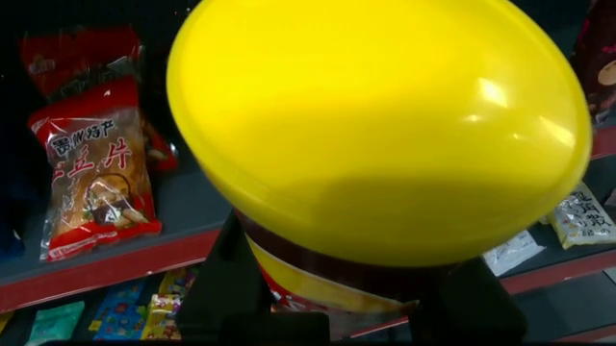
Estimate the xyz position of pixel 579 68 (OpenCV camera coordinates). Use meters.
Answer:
(0.362, -0.147, 0.411)

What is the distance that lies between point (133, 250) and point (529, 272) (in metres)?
0.807

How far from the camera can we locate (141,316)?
0.800m

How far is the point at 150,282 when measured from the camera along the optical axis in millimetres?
866

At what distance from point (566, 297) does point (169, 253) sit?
1236mm

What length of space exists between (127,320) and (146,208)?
51.5 centimetres

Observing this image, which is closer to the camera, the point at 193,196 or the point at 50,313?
the point at 193,196

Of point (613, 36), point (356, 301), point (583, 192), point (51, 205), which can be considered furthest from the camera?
point (583, 192)

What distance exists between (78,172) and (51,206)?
7.2cm

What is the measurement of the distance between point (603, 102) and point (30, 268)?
851 millimetres

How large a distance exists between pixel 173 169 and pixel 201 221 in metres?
0.167

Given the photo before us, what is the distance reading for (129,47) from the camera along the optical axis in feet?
1.777

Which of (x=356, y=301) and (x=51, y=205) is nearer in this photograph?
(x=356, y=301)

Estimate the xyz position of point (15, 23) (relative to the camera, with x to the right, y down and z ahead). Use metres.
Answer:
(-0.471, -0.253, 0.506)

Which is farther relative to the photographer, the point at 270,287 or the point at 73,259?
the point at 73,259

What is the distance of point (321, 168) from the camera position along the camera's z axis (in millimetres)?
50

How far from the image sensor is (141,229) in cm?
44.6

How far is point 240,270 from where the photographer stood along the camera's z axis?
0.077 m

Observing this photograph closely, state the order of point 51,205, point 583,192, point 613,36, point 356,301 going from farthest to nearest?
1. point 583,192
2. point 51,205
3. point 613,36
4. point 356,301

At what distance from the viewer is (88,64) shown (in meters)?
0.540

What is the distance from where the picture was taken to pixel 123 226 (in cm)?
44.5

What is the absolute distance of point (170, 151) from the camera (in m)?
0.579

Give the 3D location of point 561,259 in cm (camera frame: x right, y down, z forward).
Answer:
(58.8, 18.4, 71.6)
